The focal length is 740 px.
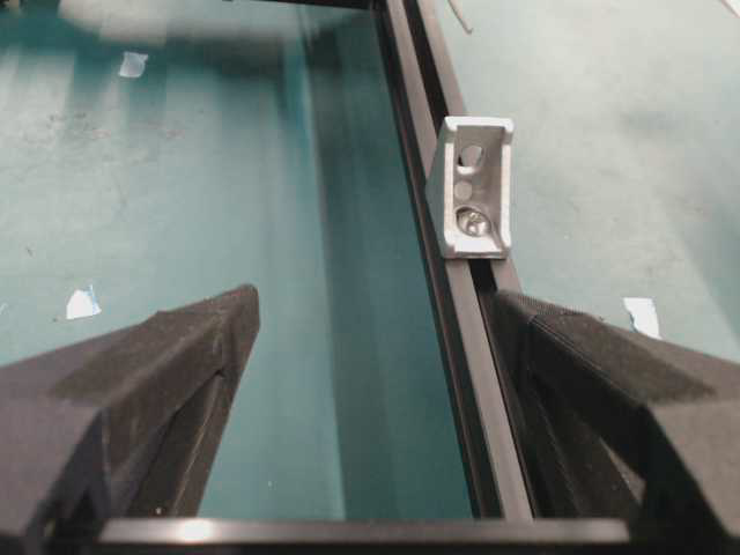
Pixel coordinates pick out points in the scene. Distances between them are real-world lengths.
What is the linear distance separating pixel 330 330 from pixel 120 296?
0.064 meters

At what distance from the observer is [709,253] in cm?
27.2

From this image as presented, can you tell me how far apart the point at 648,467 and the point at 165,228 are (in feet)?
0.610

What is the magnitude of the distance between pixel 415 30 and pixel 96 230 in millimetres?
141

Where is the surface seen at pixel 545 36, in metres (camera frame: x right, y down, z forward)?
(0.092, -0.122, 0.360)

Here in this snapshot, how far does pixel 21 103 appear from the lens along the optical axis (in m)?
0.275

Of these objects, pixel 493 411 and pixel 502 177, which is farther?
pixel 502 177

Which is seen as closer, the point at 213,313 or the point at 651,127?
the point at 213,313

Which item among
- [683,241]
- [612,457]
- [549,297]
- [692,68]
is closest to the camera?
[612,457]

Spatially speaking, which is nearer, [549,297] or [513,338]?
[513,338]

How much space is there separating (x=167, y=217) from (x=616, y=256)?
0.516 feet

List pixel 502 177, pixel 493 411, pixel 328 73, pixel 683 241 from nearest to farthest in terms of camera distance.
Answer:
pixel 493 411, pixel 502 177, pixel 683 241, pixel 328 73

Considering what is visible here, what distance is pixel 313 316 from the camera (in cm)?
22.8

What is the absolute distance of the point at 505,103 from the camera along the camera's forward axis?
318 millimetres

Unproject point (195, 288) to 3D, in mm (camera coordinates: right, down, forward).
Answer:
(-49, 0, 229)

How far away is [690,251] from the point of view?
27.2 centimetres

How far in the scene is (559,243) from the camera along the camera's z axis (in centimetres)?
26.5

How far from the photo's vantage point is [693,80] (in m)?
0.351

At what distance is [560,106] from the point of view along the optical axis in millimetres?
322

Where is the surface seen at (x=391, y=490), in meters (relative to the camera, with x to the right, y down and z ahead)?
(0.009, 0.053, 0.194)

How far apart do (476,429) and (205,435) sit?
67 millimetres

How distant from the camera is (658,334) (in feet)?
0.791

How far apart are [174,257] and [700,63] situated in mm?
279
